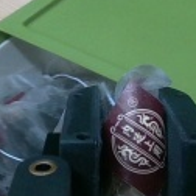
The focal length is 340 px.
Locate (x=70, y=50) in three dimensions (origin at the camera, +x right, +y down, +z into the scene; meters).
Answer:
(-0.014, -0.025, 0.179)

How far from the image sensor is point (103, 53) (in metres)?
0.182

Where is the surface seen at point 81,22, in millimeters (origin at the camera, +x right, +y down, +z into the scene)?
(-10, -45, 204)

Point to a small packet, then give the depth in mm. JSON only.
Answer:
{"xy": [139, 139], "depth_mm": 86}

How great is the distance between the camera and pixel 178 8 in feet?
0.707

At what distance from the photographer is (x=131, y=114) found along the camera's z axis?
0.290 feet

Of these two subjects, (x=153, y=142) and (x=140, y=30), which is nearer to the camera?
(x=153, y=142)

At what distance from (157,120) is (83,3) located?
0.483ft

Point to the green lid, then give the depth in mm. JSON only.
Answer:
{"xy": [153, 14], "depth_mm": 210}

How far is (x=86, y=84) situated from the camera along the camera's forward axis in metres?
0.181

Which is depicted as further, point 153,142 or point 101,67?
point 101,67

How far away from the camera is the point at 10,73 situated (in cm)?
21.5

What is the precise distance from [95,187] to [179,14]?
0.518ft

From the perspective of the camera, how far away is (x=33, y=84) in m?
0.213

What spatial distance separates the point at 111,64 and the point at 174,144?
0.096 metres

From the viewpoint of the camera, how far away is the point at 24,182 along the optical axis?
6.7 centimetres

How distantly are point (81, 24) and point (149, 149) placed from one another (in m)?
0.132

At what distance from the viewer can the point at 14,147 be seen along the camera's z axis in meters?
0.180

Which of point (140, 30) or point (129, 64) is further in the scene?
point (140, 30)
